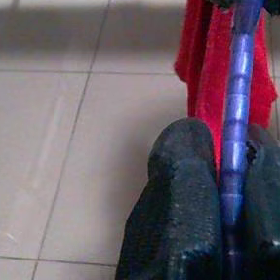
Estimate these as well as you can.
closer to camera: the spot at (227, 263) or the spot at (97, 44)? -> The spot at (227, 263)
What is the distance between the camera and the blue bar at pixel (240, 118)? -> 7.6 cm
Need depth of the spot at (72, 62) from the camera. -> 115.7 cm
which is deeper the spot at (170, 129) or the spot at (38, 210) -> The spot at (38, 210)
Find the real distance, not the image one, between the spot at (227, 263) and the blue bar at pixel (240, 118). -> 2.7 cm
